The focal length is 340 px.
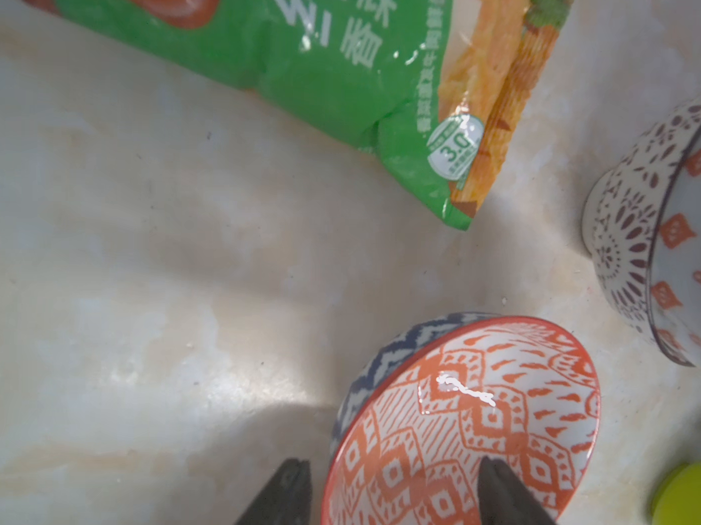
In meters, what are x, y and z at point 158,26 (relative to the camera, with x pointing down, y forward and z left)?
(-0.054, 0.090, 0.046)

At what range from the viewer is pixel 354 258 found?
0.145m

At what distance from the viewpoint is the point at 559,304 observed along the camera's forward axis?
182 millimetres

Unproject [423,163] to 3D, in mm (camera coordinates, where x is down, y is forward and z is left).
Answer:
(-32, 116, -26)

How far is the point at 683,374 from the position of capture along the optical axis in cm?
23.1

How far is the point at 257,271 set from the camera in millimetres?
136

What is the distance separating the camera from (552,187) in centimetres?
16.3

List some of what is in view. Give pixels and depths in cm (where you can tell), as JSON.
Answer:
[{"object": "orange diamond bowl", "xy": [459, 438], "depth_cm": 16.3}, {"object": "bench", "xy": [102, 271], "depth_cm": 12.2}, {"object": "blue zigzag bowl", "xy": [376, 361]}, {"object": "lattice bowl", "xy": [646, 242], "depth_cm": 11.3}]

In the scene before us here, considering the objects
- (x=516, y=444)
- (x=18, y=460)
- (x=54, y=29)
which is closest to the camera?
(x=54, y=29)

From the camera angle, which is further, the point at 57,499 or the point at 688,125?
the point at 57,499

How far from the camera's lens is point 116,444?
137 mm

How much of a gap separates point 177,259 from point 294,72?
0.074 m

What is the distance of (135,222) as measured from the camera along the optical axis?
0.122 m

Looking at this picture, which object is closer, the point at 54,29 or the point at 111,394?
the point at 54,29

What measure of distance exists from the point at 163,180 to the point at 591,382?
17.5 cm

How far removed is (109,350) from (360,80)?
12.3cm

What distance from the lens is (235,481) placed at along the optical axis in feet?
0.506

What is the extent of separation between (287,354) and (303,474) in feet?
0.210
